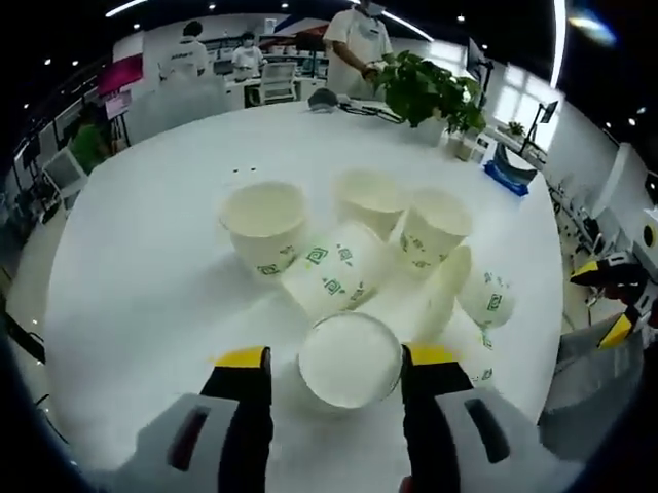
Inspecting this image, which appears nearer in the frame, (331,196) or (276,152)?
(331,196)

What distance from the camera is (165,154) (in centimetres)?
42.1

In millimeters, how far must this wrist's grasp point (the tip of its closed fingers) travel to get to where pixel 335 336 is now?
23

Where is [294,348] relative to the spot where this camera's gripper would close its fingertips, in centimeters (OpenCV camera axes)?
(-3.2, 4.0, 5.1)

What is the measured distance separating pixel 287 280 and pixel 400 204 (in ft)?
0.401

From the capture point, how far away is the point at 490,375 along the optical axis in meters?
0.116

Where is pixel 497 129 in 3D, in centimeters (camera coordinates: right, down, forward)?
(278.8, -199.0, 251.6)

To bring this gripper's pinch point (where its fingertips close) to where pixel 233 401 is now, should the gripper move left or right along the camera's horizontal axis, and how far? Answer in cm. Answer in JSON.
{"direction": "left", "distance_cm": 3.4}

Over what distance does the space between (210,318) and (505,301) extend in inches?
11.78

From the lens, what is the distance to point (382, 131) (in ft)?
2.069

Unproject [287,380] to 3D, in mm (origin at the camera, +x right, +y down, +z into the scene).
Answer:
(-39, 113, 154)

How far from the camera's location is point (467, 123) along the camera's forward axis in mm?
518

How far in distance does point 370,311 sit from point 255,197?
0.154 meters

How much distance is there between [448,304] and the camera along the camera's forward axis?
5.78 inches

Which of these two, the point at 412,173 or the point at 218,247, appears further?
the point at 412,173

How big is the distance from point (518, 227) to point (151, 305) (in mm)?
674

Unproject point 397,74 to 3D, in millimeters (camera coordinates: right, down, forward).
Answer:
(191, -519, 483)

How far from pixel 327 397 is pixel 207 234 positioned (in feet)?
0.827

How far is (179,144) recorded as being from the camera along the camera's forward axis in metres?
0.467

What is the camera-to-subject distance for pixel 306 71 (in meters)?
3.324

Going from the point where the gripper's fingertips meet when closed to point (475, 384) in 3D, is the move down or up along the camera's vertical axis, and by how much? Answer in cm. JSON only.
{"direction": "down", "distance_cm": 5.9}

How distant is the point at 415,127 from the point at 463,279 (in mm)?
623

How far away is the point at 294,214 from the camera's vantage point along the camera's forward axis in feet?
0.566

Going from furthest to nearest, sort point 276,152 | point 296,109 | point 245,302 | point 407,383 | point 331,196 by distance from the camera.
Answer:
1. point 296,109
2. point 276,152
3. point 331,196
4. point 245,302
5. point 407,383

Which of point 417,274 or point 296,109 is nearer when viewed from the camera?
point 417,274

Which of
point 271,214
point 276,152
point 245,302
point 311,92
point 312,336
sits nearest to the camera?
point 312,336

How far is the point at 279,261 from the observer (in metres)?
0.177
